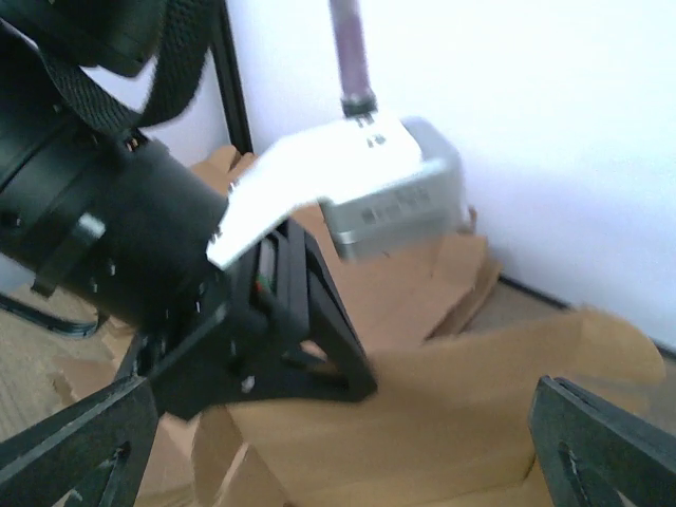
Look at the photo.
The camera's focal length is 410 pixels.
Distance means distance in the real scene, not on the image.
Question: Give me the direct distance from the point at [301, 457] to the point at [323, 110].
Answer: 494 millimeters.

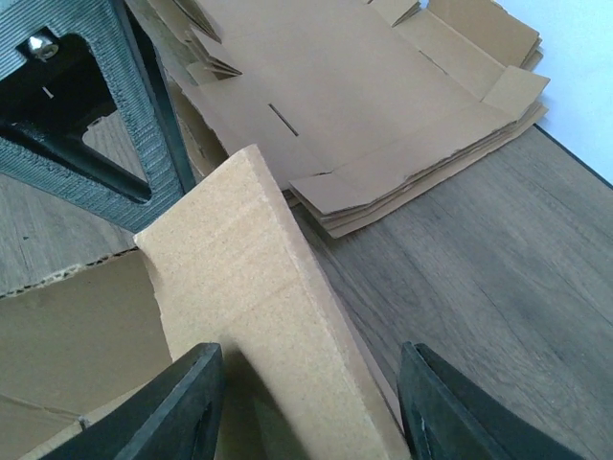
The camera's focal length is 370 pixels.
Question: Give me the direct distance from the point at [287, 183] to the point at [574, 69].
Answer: 396 millimeters.

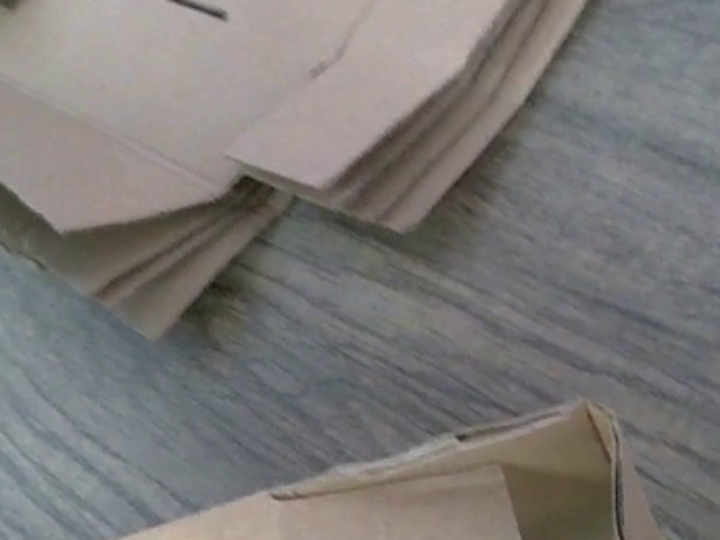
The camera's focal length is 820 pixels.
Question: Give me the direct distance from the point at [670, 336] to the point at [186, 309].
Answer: 159 millimeters.

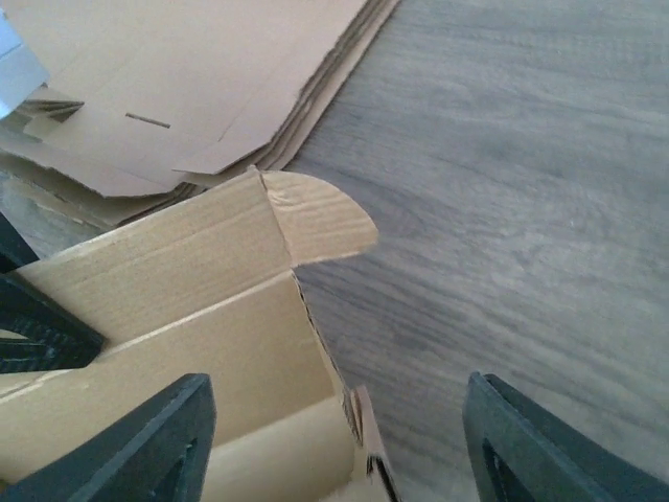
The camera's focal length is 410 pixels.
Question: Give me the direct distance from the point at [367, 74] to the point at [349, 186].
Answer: 136 millimeters.

